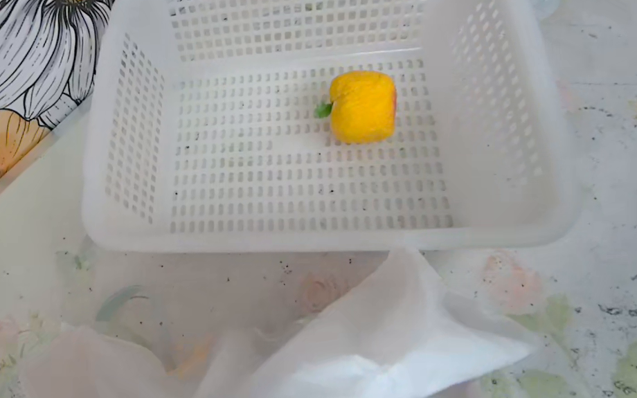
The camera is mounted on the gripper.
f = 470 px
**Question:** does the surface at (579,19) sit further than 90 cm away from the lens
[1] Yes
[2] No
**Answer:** [2]

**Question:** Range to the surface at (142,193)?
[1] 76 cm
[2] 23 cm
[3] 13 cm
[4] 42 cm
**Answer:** [4]

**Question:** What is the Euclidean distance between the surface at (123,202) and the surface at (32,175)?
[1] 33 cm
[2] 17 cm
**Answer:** [2]

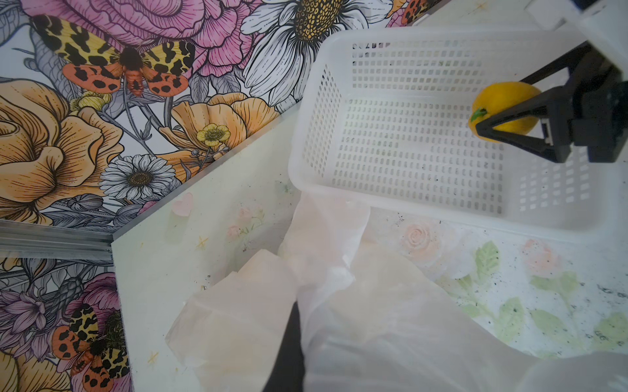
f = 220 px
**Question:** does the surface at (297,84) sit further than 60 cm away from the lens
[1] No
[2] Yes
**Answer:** [1]

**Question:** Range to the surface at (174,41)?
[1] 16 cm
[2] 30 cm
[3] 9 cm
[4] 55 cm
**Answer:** [2]

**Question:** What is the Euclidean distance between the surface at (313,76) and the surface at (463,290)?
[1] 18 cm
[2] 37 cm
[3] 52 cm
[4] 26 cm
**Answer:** [2]

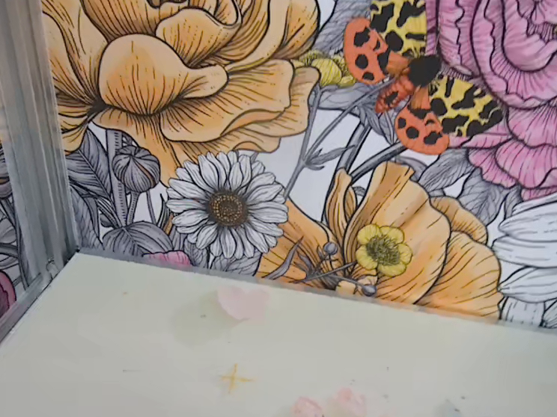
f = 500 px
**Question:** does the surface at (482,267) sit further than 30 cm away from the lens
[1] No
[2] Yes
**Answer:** [2]

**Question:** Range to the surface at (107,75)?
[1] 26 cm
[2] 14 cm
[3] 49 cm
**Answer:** [3]

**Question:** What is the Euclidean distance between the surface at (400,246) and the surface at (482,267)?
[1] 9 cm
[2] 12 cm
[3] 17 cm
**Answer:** [1]

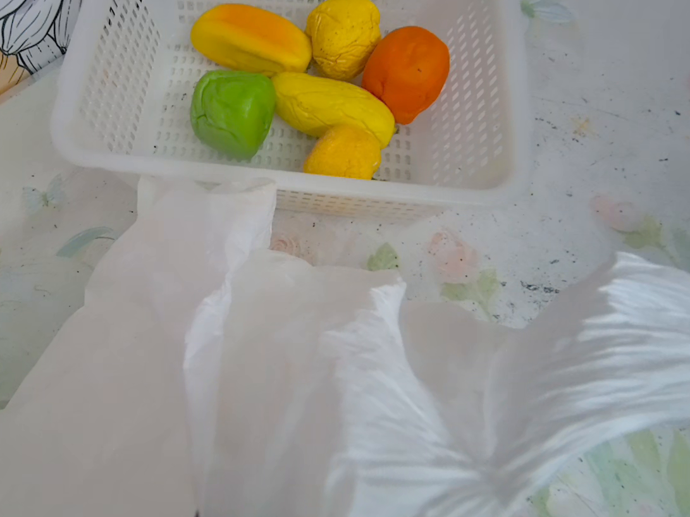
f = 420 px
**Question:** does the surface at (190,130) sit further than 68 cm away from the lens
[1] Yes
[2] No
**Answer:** [2]

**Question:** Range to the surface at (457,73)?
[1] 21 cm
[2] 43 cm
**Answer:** [2]

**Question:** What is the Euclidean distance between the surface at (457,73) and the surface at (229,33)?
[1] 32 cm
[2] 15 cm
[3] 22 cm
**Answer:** [3]

